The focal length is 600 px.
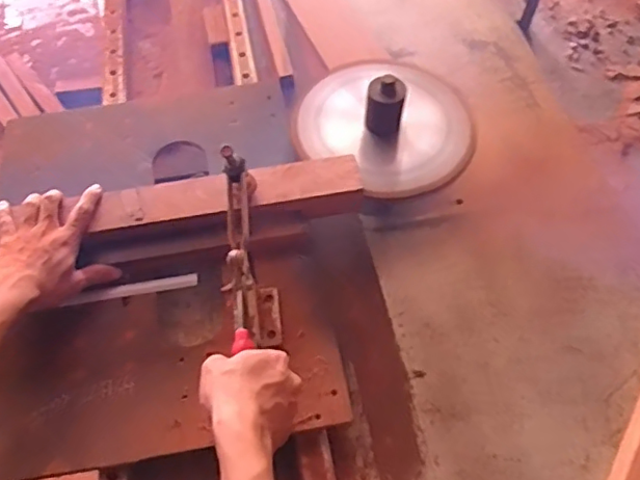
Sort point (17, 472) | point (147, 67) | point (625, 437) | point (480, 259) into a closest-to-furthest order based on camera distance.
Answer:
point (17, 472), point (625, 437), point (480, 259), point (147, 67)

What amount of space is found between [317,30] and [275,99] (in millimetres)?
217

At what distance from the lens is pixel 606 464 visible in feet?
2.15

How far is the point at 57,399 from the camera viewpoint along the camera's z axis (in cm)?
62.2

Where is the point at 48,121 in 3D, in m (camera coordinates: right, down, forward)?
(-0.390, -0.171, 0.822)

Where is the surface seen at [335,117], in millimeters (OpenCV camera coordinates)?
(19, -165, 800)

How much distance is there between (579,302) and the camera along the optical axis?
744 millimetres

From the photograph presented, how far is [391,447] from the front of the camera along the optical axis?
0.66m

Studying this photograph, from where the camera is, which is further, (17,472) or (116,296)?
(116,296)

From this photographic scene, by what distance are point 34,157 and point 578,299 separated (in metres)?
0.72

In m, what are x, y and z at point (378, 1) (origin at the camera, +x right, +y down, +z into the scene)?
(0.102, -0.421, 1.045)

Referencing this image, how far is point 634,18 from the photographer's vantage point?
7.272 ft

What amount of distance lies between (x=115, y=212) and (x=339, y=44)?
19.58 inches

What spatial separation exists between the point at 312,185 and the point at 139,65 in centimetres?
42.4

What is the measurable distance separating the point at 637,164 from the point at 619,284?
129.5 cm

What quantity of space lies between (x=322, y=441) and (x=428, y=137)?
39.8 centimetres

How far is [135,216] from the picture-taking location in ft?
2.24

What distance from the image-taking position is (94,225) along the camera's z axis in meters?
0.67

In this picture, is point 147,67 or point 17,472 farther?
point 147,67

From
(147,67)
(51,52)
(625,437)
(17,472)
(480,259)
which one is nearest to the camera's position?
(17,472)

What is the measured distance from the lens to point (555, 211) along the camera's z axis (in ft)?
2.60

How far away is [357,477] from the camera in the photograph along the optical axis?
25.31 inches

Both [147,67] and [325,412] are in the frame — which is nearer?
[325,412]
